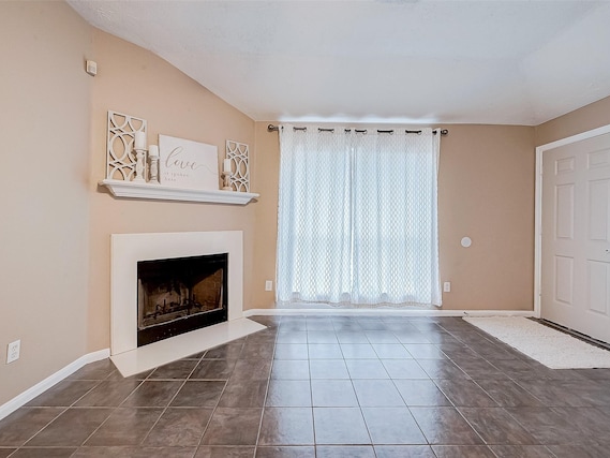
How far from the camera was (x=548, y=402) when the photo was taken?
5.76 ft

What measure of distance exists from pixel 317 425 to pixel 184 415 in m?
0.74

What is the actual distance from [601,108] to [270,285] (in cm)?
373

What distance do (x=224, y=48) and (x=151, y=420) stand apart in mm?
2592

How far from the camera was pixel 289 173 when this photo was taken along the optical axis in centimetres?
345

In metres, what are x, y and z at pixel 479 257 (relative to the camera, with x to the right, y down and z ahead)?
(2.10, 0.35, 3.48)

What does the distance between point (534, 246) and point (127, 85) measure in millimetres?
4467

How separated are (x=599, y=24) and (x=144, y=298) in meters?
4.06

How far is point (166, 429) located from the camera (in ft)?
5.13

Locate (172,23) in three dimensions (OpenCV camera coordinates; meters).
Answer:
(-0.94, -1.46, 2.14)

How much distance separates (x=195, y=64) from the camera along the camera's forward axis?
8.63ft

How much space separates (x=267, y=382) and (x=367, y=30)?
101 inches

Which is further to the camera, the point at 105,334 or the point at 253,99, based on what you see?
the point at 253,99

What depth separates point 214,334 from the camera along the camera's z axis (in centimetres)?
288

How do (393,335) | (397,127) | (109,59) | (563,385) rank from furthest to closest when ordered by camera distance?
(397,127) → (393,335) → (109,59) → (563,385)

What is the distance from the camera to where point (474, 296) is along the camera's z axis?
3.47 meters

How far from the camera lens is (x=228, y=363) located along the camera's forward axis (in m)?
2.31

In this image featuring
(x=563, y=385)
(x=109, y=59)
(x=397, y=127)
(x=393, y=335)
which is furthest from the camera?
(x=397, y=127)

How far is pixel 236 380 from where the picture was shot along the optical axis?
2.06 metres

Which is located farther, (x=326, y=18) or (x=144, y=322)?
(x=144, y=322)

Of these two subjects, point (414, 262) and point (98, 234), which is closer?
point (98, 234)

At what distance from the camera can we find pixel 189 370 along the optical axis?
2.19m

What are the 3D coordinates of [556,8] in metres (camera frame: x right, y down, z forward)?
(1.62, -1.42, 1.84)
